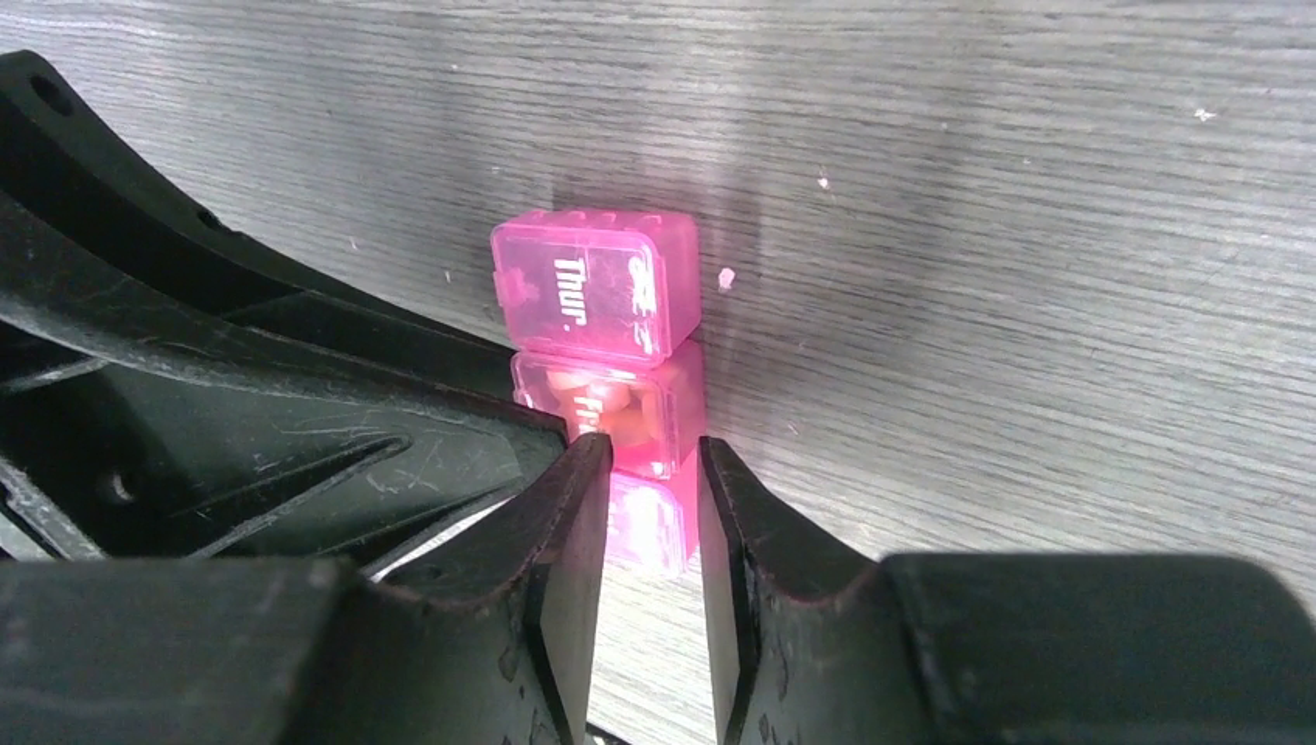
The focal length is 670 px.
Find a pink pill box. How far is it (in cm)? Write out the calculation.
Pixel: (596, 267)
Edge pixels: (495, 287), (699, 287)
Size in the image = 699 - 495 = 204 px
Actual size: about 4.2 cm
Depth = focal length * actual size / size in the image = 670 * 4.2 / 204 = 13.8 cm
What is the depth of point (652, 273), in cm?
12.4
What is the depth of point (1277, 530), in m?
0.115
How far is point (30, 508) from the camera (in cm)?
9.9
